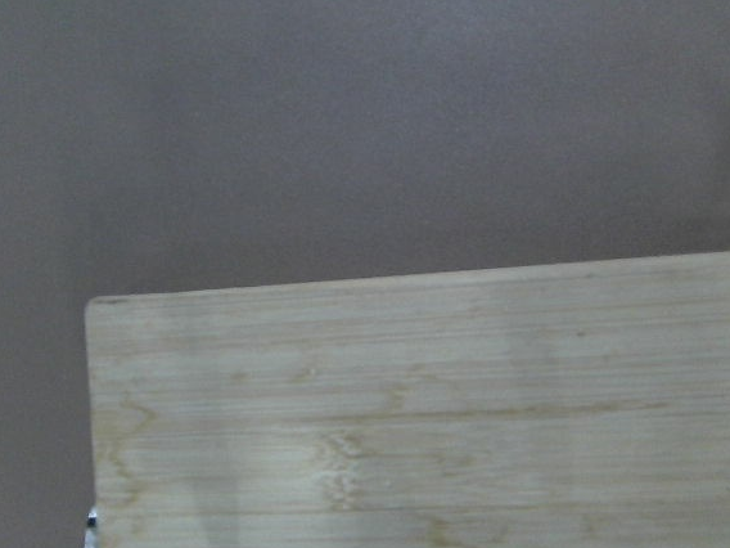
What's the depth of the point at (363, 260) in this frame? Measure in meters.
0.185 meters
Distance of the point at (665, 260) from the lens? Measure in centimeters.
16.1 centimeters
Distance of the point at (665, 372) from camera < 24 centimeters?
Yep
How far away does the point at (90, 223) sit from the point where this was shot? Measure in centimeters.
19.6 centimeters
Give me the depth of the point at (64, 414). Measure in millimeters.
195 millimeters
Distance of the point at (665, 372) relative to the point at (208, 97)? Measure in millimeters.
159 millimeters
